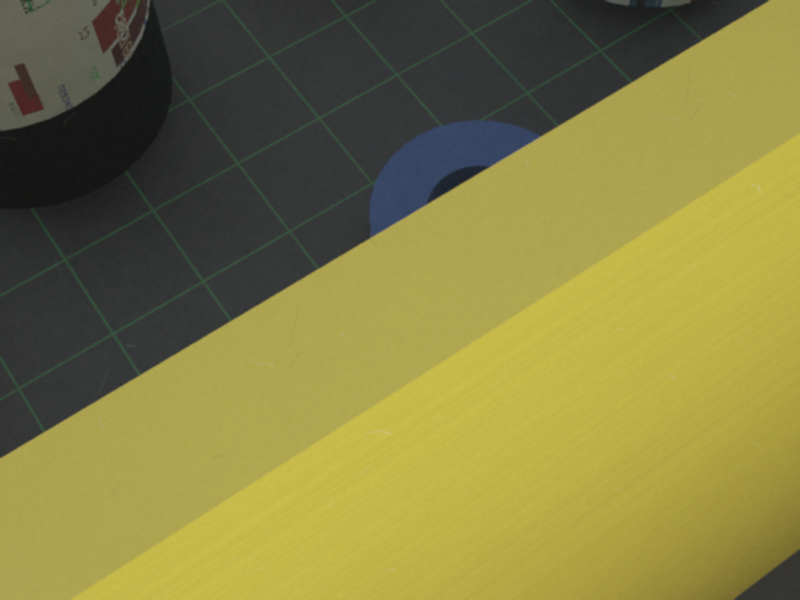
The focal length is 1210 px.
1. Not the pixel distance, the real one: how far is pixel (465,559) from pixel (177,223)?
around 16.5 cm
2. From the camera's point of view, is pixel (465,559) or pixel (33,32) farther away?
pixel (33,32)
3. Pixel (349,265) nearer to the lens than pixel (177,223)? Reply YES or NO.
YES
